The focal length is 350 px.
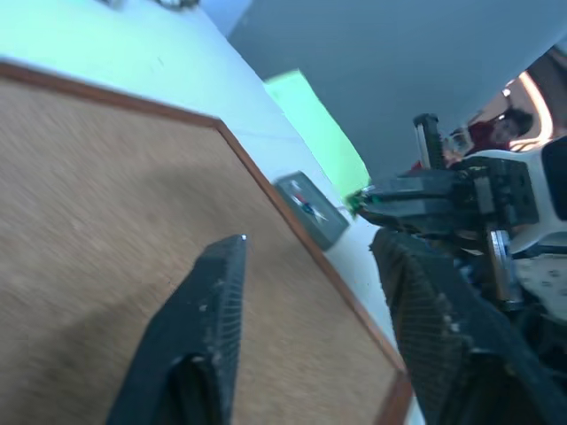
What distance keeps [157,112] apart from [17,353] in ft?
0.69

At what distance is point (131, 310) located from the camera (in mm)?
143

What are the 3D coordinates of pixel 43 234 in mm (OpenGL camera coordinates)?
(-98, -7, -138)

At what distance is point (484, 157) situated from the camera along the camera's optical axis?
20.0 cm

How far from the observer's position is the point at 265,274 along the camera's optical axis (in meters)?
0.23

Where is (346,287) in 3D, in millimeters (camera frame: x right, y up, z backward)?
(54, -61, -294)

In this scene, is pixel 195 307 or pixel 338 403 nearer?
pixel 195 307

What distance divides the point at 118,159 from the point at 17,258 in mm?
92

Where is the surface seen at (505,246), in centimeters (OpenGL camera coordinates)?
(11.5, -1.6, -17.7)

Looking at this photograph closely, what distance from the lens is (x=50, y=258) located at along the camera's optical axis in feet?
0.44

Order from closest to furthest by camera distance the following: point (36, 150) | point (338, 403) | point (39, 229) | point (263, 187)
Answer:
1. point (39, 229)
2. point (36, 150)
3. point (338, 403)
4. point (263, 187)

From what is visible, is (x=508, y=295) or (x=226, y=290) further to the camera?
(x=508, y=295)

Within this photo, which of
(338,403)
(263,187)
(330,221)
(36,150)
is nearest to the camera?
(36,150)

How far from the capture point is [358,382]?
0.721 ft

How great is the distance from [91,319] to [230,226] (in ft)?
0.39

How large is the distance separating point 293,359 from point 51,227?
0.14 metres

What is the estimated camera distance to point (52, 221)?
0.476 feet

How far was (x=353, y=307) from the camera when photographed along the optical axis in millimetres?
279

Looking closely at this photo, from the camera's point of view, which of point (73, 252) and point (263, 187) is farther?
point (263, 187)

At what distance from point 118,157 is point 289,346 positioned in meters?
0.15

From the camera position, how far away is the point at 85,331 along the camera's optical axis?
0.410ft

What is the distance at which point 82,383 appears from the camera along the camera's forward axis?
113 mm

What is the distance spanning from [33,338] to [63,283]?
2.4 cm
